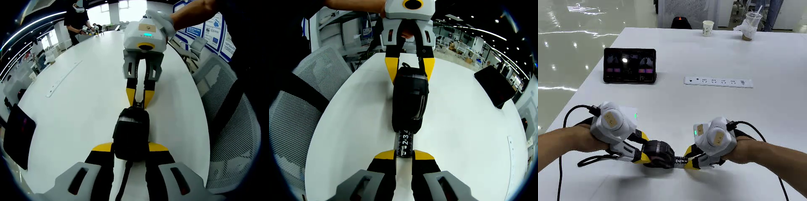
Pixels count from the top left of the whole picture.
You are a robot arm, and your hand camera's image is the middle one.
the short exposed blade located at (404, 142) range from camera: 4.7 in.
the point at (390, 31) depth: 4.5 in.
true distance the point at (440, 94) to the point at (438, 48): 165.2 in.
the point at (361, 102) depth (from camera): 7.2 in.
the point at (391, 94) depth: 8.1 in.
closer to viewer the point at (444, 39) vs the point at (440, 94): The point at (440, 94).
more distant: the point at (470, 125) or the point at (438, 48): The point at (438, 48).
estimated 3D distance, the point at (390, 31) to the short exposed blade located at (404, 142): 7.3 in.
